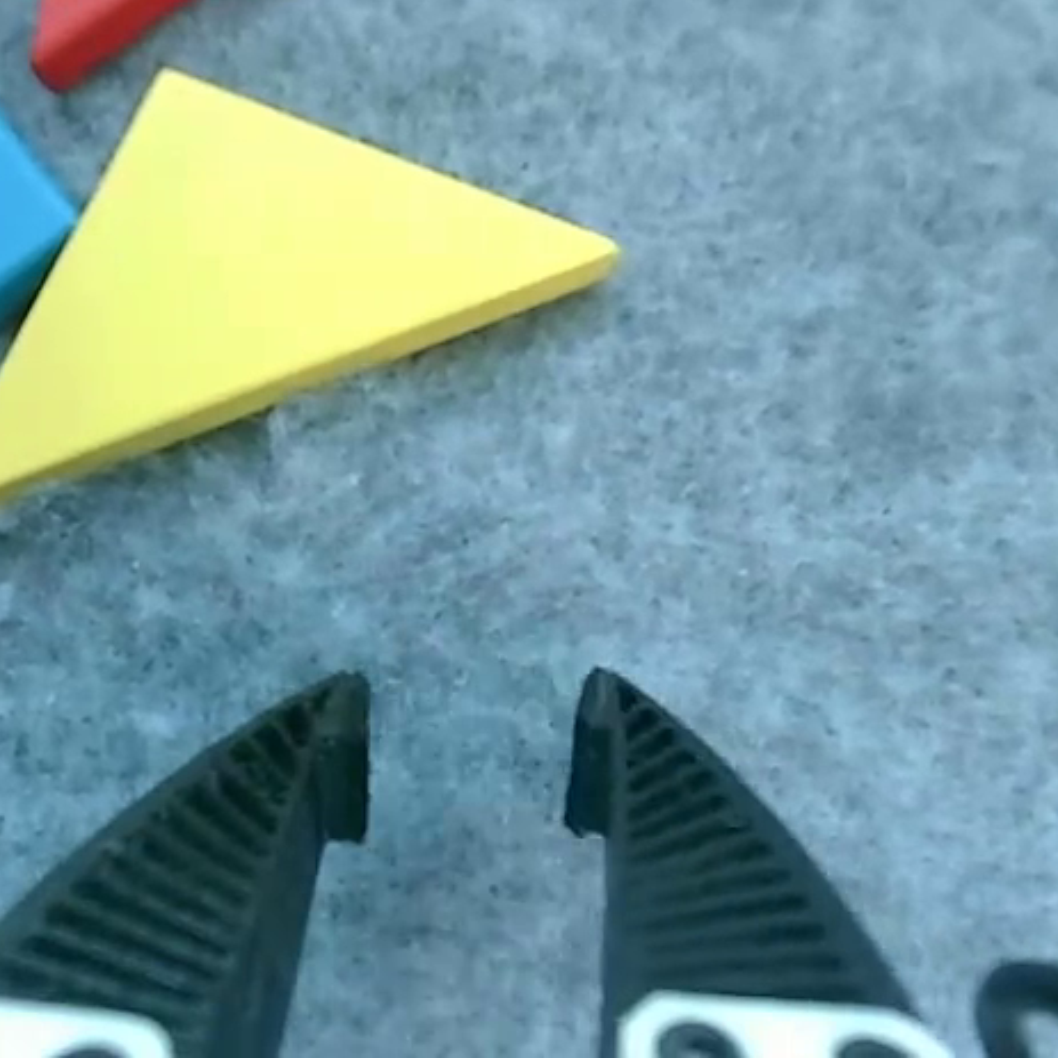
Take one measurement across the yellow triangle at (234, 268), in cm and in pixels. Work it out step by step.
Physical size ≈ 4.9 cm
Edges: (161, 71), (284, 399)
Size in the image = √((284 - 161)² + (399 - 71)²) = 350 px
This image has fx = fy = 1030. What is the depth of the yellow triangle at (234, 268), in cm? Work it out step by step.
Distance from the camera = focal length × physical size / size in the image = 1030 × 4.9 / 350 = 14.4 cm
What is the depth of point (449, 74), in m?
0.146
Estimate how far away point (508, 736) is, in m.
0.132
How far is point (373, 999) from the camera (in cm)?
12.8
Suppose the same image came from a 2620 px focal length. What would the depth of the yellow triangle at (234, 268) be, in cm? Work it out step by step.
Distance from the camera = focal length × physical size / size in the image = 2620 × 4.9 / 350 = 36.7 cm
